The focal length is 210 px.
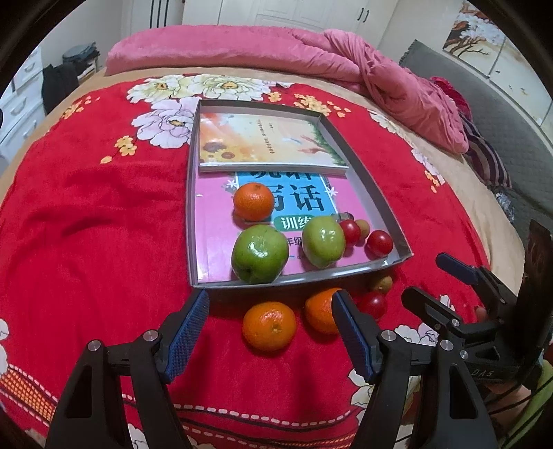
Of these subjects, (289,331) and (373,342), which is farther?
(289,331)

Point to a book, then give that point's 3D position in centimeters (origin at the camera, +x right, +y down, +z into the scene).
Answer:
(266,143), at (-0.8, -12.9, 27.7)

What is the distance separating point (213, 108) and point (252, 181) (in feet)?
0.552

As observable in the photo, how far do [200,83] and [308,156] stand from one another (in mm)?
308

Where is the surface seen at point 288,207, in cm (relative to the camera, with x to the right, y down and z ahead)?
(1.7, -3.2, 23.2)

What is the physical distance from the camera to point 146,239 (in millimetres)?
178

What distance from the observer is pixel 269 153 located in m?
0.262

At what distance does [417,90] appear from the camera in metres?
0.448

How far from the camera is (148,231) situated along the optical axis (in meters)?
0.183

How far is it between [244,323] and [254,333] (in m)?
0.012

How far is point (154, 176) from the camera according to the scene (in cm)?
20.8

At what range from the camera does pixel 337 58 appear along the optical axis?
0.555 metres

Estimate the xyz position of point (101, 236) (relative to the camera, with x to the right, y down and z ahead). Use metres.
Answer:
(-0.178, -0.001, 0.169)

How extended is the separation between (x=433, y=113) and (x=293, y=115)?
0.588 meters

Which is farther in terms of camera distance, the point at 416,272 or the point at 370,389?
the point at 416,272

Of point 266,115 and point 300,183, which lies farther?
point 266,115

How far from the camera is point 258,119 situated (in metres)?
0.310

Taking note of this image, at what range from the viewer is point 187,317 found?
3.44 inches
